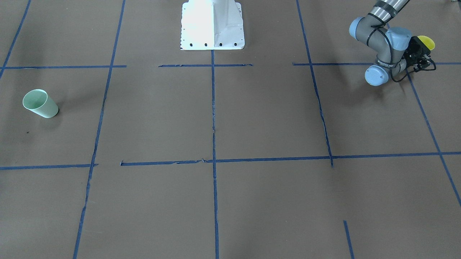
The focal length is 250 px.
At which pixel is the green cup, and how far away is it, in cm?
(38, 101), 85.2 cm
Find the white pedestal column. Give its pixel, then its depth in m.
(207, 25), 1.001 m
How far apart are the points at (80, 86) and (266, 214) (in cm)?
80.8
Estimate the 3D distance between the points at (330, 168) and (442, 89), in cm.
62.1
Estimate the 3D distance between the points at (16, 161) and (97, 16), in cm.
66.1
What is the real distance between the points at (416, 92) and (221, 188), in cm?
85.8
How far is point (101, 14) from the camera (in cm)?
107.9
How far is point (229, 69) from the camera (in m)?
0.996
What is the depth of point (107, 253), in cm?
71.2
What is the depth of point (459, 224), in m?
0.783
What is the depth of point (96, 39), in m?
1.020
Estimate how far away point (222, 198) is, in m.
0.783
